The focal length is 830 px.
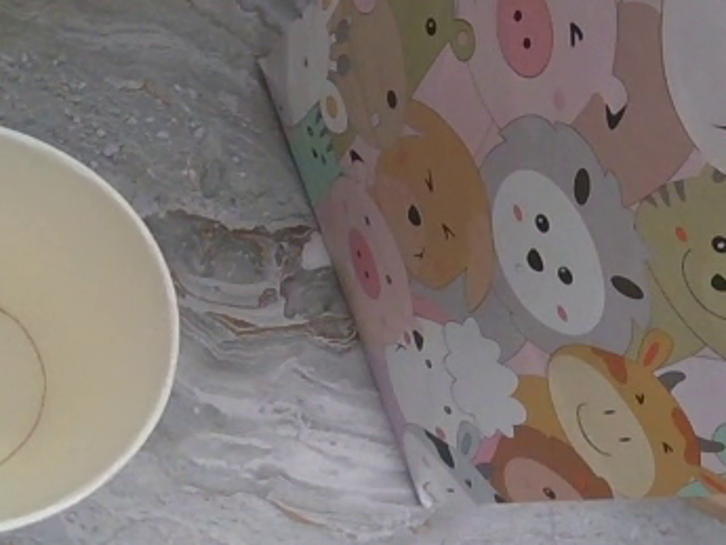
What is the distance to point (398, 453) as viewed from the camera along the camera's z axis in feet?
1.177

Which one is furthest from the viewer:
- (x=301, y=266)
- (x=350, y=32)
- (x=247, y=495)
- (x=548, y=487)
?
(x=301, y=266)

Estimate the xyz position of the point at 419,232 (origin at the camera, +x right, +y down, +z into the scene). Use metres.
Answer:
(0.020, -0.014, 0.293)

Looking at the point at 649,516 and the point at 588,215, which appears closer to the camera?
the point at 588,215

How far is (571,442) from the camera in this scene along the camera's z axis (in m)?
0.256

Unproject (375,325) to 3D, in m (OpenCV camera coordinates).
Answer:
(0.005, 0.022, 0.338)

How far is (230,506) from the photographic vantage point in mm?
317

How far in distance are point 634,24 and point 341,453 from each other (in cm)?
21.5

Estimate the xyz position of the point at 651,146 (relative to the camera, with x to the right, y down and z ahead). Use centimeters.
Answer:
(6.9, -3.0, 19.9)

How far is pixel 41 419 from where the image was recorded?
26.8cm

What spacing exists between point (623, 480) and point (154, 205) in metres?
0.206

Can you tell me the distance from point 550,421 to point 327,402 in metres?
0.116

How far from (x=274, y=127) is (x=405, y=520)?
18.1 centimetres

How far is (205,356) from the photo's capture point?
32.8cm

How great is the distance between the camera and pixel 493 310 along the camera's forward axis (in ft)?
0.882

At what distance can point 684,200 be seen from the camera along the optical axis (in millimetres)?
196

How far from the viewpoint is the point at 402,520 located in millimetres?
352

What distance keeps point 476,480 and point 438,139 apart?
0.130 m

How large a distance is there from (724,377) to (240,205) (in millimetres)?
214

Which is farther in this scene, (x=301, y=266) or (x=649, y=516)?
(x=649, y=516)

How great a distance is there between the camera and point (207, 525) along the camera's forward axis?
1.020ft

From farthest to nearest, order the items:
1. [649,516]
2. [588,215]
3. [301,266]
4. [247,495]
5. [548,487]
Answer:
[649,516] → [301,266] → [247,495] → [548,487] → [588,215]
